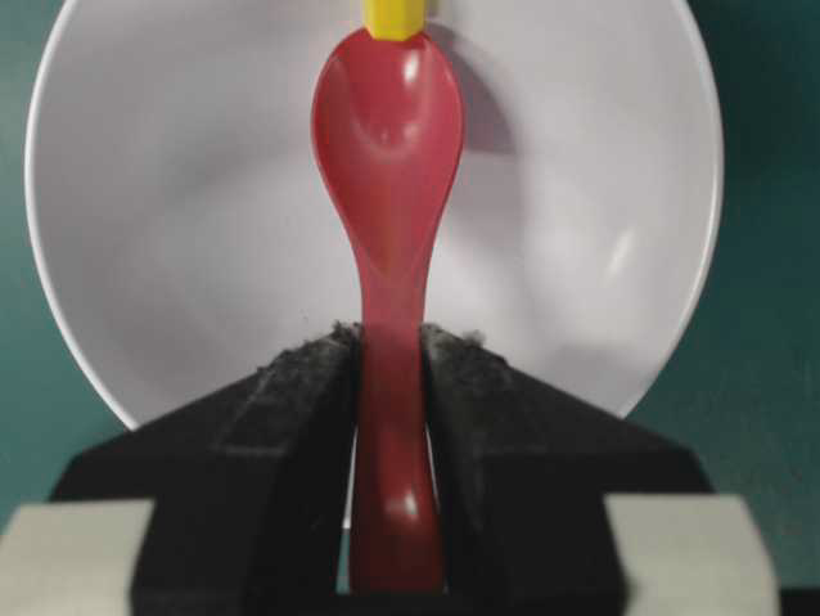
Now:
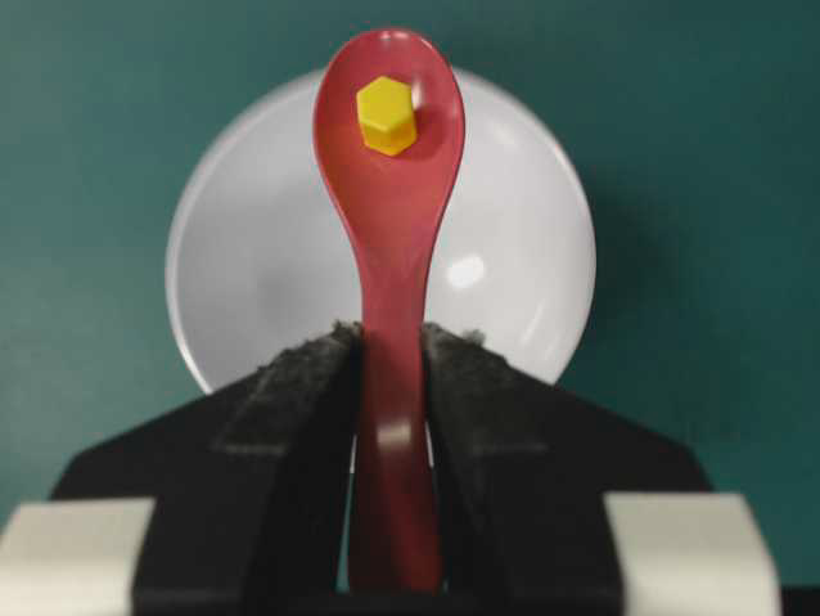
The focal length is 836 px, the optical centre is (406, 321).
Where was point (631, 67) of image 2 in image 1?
out of view
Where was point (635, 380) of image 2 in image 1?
[735, 318]
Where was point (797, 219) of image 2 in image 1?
out of view
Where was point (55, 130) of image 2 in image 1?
out of view
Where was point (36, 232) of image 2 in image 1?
out of view
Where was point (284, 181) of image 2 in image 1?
[206, 20]
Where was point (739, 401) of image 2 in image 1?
out of view
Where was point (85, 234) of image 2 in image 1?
out of view
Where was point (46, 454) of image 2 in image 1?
out of view
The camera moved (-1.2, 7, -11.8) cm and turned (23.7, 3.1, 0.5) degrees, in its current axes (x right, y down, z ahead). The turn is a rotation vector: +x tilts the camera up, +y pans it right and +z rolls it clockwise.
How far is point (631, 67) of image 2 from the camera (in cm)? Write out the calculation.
Match in image 1: out of view, so can't triangulate
Depth by eye ~ 37.8 cm
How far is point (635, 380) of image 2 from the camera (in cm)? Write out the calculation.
Match in image 1: (735, 318)
Lens distortion: small
Corrected for the turn = (735, 318) rotated by (-23.7, -3.1, -0.5) degrees = (711, 678)
Disparity in y = 678 - 380 = 298 px
Pixels from centre = 678 - 321 = 357 px
Depth = (focal length * move down - pixels from centre * move ahead) / disparity = (836 * 7 - 357 * (-11.8)) / 298 = (5852 - (-4212.6)) / 298 = 10064.6 / 298 = 33.8 cm
